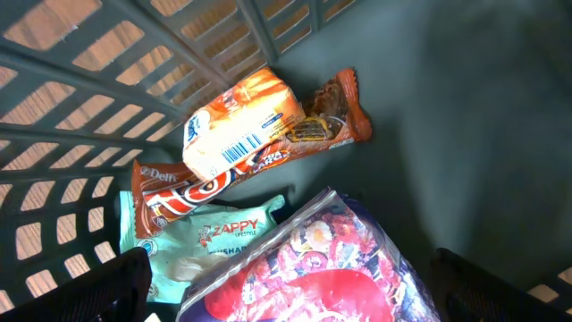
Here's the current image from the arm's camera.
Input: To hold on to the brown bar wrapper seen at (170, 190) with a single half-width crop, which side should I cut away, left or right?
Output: right
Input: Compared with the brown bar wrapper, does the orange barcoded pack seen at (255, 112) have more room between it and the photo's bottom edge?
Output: yes
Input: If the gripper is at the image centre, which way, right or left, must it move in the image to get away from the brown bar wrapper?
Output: right
